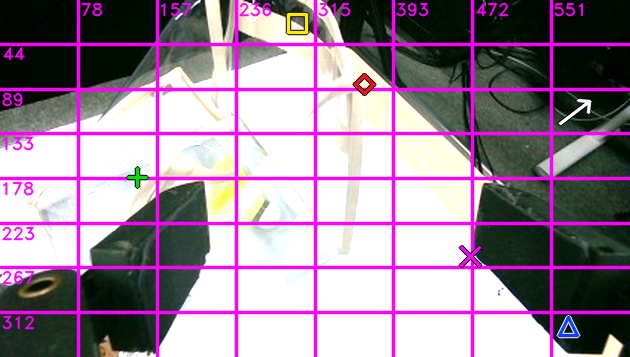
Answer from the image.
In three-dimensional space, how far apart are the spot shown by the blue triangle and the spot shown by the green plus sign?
Roughly 38.0 centimetres
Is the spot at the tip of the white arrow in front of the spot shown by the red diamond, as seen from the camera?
No
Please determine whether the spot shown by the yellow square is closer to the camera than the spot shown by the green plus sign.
Yes
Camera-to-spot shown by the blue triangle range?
Roughly 6.6 centimetres
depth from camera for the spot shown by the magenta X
Roughly 33.9 centimetres
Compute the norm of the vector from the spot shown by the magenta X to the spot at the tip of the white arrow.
Roughly 157.7 centimetres
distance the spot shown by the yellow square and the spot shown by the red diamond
Roughly 23.8 centimetres
